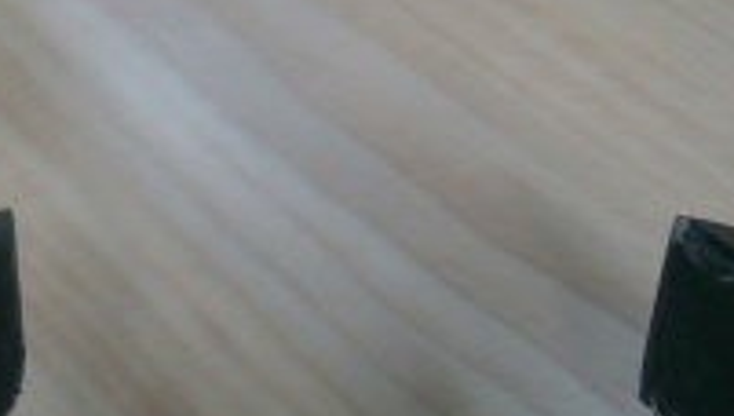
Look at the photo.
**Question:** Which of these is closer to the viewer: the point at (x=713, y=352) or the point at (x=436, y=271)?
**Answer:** That's the point at (x=713, y=352).

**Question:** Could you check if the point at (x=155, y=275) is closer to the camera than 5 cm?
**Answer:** No.

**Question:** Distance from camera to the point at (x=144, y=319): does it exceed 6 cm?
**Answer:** Yes.

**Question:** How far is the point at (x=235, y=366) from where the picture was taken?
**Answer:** Somewhere near 12.7 cm.

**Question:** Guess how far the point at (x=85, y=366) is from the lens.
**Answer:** The depth is 12.3 cm.

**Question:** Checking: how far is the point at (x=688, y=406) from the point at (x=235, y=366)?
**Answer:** Roughly 6.6 cm.

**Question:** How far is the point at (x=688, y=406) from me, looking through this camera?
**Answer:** 9.4 cm or so.

